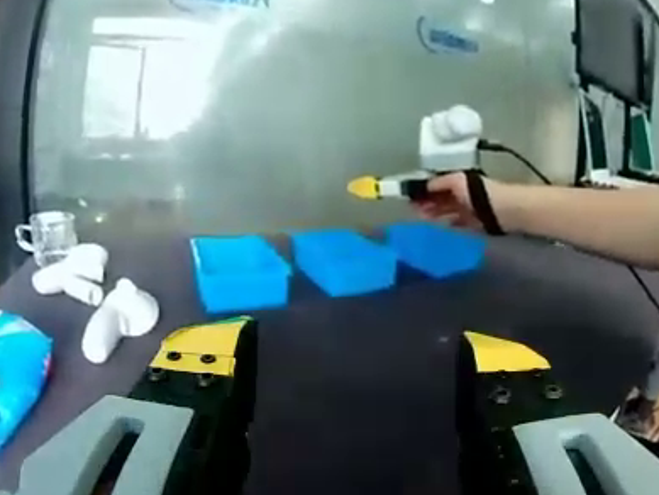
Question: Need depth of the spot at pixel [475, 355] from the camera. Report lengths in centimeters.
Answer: about 9.1 centimeters

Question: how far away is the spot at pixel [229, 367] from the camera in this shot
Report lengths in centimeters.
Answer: about 9.1 centimeters

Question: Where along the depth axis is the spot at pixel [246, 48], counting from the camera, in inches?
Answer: about 25.8 inches

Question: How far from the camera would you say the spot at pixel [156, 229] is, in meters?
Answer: about 0.700 meters

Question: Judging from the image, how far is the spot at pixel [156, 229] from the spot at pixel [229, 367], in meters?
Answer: about 0.698 meters

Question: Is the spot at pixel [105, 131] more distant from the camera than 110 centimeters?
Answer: nope

